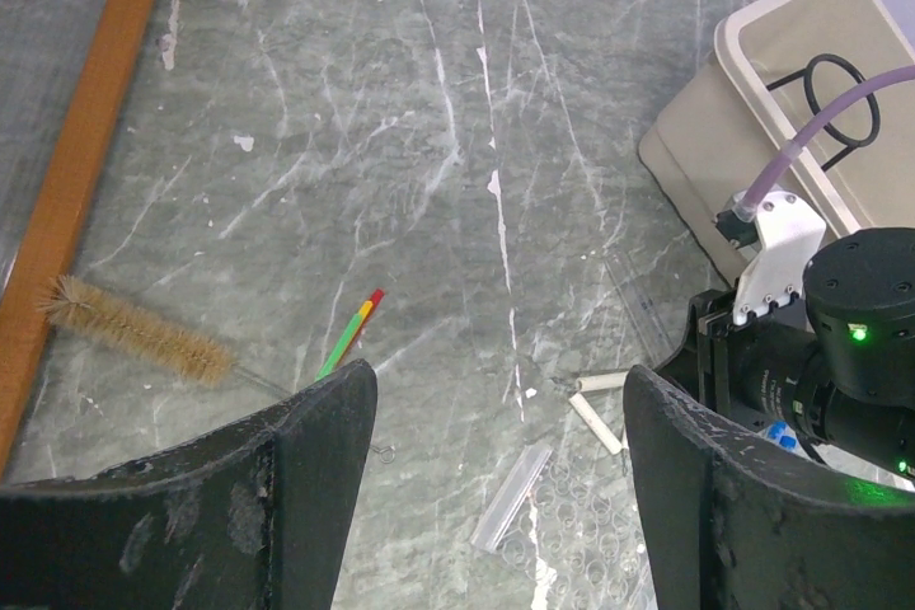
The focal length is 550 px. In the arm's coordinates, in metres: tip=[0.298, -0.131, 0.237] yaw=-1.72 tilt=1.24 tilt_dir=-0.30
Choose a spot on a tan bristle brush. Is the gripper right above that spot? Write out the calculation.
Tan bristle brush: at (83, 308)
Going straight down, the gripper lands at: (366, 438)
Offset right in the picture ~ -0.156 m
Offset up in the picture ~ 0.057 m
Picture right, in the arm's axes = (cos(yaw), sin(yaw)) = (cos(-1.72), sin(-1.72)) = (-0.149, -0.989)
Picture up, in the arm's axes = (-sin(yaw), cos(yaw)) = (0.989, -0.149)
Move = offset right * picture right + offset up * picture up = -0.156 * (-0.149, -0.989) + 0.057 * (0.989, -0.149) = (0.080, 0.146) m
Goal = tip + move = (0.298, -0.131) + (0.080, 0.146) = (0.378, 0.015) m
Length of the move = sqrt(0.080**2 + 0.146**2) = 0.166 m
Lined up (within 0.02 m)? 0.166 >= 0.02, so no
